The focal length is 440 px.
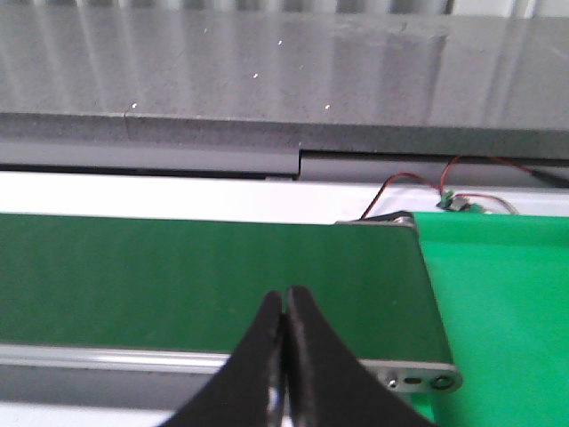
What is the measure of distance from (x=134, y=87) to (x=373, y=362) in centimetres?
52.2

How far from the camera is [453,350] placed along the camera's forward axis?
38.4 cm

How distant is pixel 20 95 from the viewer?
0.61 metres

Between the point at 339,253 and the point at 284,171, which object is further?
the point at 284,171

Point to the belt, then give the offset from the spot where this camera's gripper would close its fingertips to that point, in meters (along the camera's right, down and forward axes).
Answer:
(205,280), offset (-0.066, 0.032, 0.246)

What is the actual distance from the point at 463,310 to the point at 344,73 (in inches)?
16.86

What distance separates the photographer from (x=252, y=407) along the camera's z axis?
0.211 feet

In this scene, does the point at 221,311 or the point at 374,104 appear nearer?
the point at 221,311

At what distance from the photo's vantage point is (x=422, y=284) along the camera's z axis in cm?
35.8

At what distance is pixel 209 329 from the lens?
0.32 meters

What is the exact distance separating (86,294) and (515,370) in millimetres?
355

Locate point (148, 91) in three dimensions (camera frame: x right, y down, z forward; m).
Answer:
(-0.190, -0.161, 0.631)

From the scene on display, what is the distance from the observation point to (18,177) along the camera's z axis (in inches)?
24.26

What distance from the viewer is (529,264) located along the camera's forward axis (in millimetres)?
475

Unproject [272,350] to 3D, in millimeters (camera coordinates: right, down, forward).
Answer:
(-2, 27, 82)

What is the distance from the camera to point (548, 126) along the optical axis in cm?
54.5
